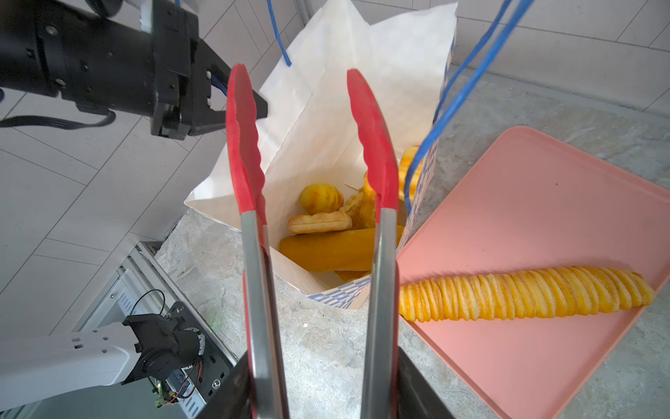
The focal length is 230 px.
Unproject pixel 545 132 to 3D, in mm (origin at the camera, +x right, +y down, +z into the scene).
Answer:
(387, -147, 411)

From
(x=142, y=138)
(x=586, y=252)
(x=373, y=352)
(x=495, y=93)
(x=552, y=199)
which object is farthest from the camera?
(x=142, y=138)

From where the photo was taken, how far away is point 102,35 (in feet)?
0.522

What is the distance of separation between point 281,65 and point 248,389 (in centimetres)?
28.1

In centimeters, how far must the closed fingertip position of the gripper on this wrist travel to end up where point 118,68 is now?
22.3

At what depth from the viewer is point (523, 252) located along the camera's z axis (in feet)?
1.193

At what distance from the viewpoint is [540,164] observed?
1.288 feet

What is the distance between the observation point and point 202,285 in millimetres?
527

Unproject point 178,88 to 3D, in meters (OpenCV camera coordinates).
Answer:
(-0.114, -0.097, 0.182)

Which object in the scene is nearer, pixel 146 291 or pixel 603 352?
pixel 603 352

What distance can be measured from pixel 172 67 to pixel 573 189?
54.5 centimetres

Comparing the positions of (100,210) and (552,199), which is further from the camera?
(100,210)

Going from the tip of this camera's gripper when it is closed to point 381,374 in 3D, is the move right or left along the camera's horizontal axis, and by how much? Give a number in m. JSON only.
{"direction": "right", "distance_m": 0.017}

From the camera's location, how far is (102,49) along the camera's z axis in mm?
160

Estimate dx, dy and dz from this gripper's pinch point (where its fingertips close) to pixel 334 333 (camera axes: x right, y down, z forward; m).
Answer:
(0.017, 0.132, 0.321)

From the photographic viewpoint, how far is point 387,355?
7.3 centimetres

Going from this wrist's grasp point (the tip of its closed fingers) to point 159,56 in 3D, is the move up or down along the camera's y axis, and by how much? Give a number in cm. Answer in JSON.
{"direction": "up", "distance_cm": 16.3}

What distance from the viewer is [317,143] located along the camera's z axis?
0.344 meters

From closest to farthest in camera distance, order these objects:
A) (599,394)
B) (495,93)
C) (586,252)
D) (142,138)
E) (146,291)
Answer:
(599,394)
(586,252)
(495,93)
(142,138)
(146,291)

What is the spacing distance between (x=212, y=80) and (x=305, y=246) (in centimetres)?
22.6

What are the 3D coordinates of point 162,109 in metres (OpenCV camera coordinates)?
(-0.125, -0.082, 0.182)

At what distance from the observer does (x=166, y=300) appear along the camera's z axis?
53.8 centimetres

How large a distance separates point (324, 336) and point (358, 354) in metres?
0.065

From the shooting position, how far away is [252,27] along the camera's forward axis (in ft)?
1.887

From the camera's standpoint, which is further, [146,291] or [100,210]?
[146,291]

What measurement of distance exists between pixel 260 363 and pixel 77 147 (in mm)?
597

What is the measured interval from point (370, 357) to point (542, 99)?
579 mm
